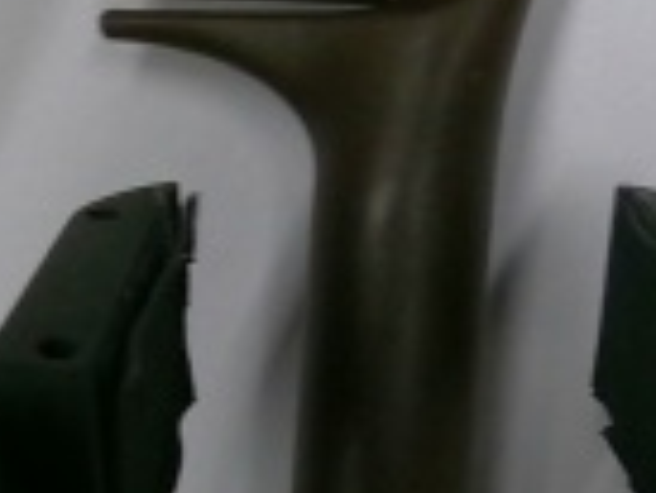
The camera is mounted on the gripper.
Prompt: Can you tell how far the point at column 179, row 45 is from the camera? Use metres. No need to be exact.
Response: 0.11 m

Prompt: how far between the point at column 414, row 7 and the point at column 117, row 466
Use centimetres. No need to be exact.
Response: 5 cm

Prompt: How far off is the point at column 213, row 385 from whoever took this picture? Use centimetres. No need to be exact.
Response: 12 cm

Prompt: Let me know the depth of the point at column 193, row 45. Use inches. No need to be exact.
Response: 4 in

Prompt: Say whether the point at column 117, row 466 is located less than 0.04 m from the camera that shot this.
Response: no

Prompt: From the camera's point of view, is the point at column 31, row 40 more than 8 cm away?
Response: yes

